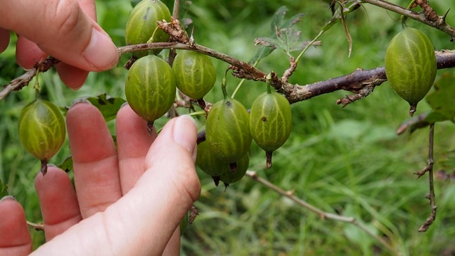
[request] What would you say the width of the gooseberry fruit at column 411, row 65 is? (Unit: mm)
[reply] Looks like 16mm.
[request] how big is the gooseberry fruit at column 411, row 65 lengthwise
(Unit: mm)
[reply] 27mm.
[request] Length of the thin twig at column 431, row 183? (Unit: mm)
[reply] Roughly 39mm at its longest.
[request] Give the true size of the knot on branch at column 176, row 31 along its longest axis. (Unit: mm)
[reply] Around 14mm long.
